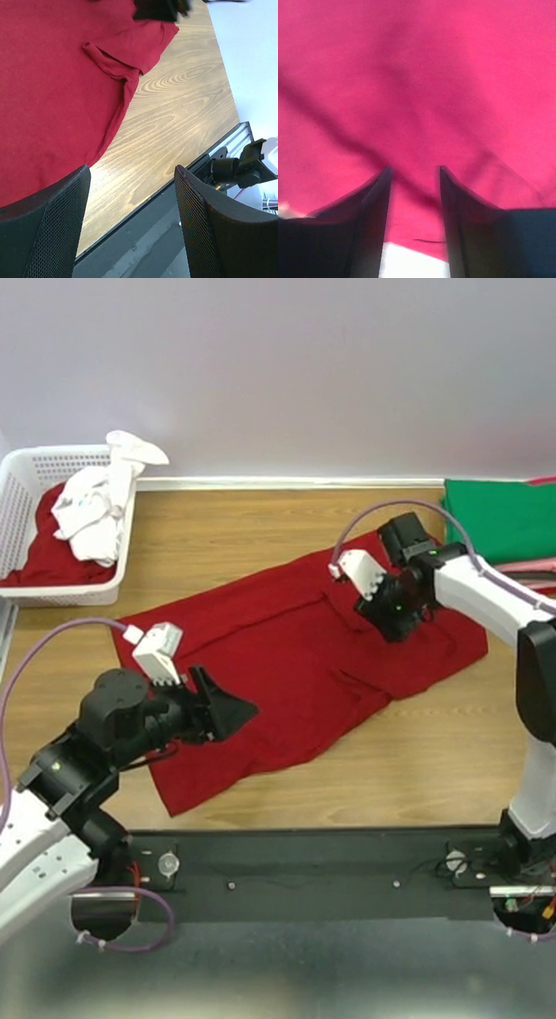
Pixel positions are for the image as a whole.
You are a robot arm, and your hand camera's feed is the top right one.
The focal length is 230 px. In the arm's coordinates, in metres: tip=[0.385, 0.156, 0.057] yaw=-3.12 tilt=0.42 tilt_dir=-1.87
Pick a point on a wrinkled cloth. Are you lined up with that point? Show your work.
Wrinkled cloth: pixel (421, 76)
Where the gripper would land: (408, 144)
Error right in the image ≈ 0.010 m
Error up in the image ≈ 0.054 m
Image right, in the arm's axes = (cos(yaw), sin(yaw)) = (cos(-3.12), sin(-3.12)) = (-1.000, -0.022)
Image up, in the arm's axes = (-sin(yaw), cos(yaw)) = (0.022, -1.000)
Move = error right × image right + error up × image up = 0.010 × (-1.000, -0.022) + 0.054 × (0.022, -1.000) = (-0.009, -0.054) m
Goal = tip + move = (0.385, 0.156) + (-0.009, -0.054) = (0.376, 0.102) m
Distance to move = √((-0.009)² + (-0.054)²) = 0.055 m
Lined up (within 0.02 m)? 0.055 ≥ 0.02, so no
